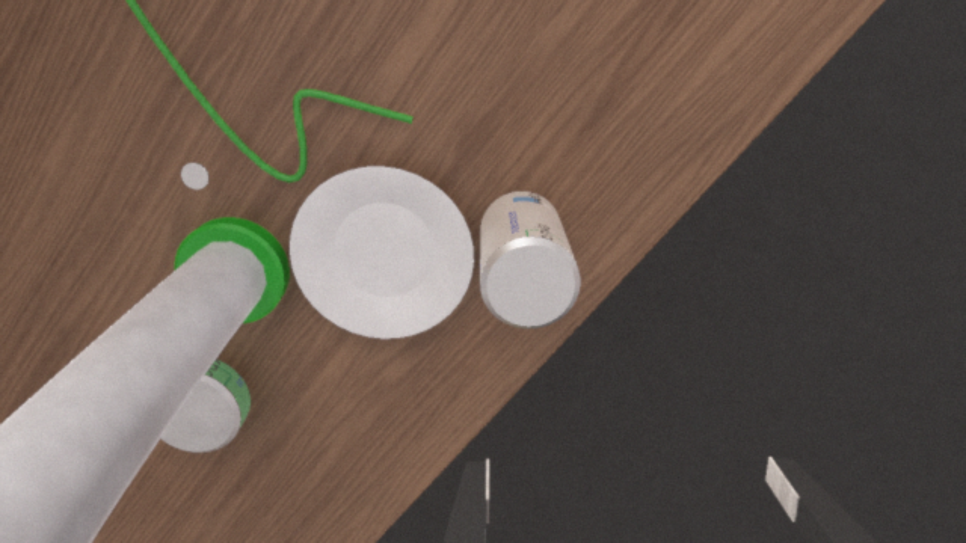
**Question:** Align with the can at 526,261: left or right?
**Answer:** Left.

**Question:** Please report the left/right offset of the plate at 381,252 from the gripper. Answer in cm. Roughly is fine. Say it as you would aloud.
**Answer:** Thirteen centimetres left.

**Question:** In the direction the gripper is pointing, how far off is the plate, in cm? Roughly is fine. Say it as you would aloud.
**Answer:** Thirty-seven centimetres.

